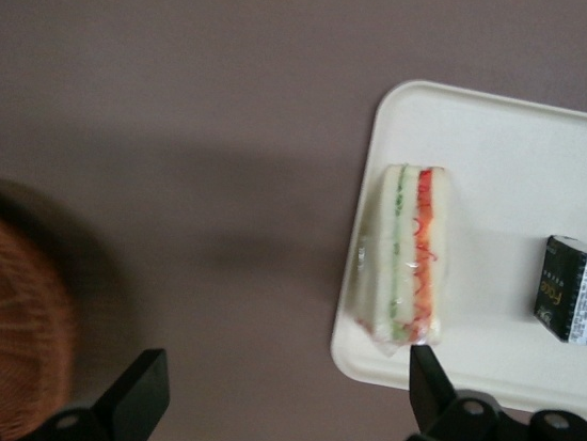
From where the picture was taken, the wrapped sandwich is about 11.6 inches away.
